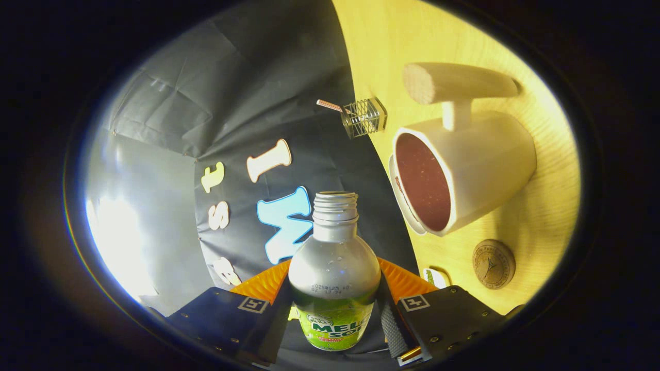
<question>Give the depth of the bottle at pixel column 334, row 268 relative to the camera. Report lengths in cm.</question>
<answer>8.8 centimeters.</answer>
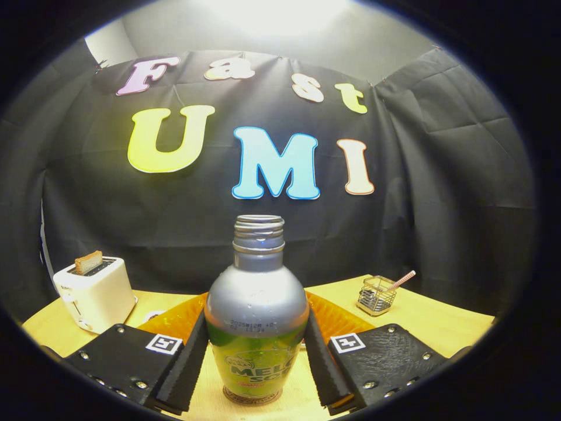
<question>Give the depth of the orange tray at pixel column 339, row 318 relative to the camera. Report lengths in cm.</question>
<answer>9.3 centimeters.</answer>
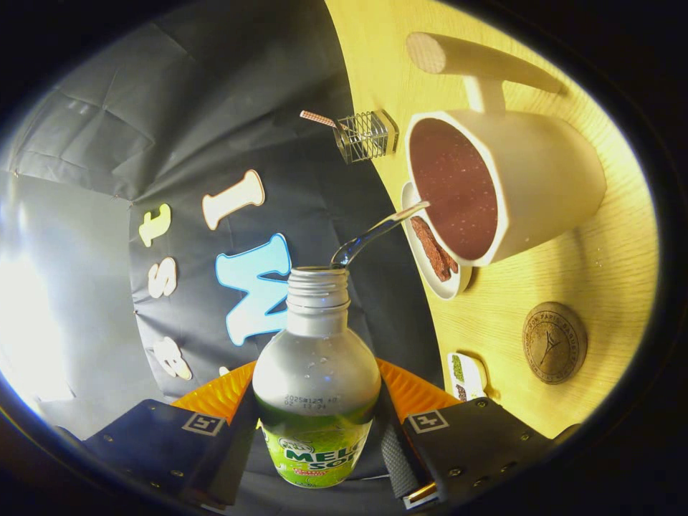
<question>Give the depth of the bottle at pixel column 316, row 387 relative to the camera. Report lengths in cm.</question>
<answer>8.2 centimeters.</answer>
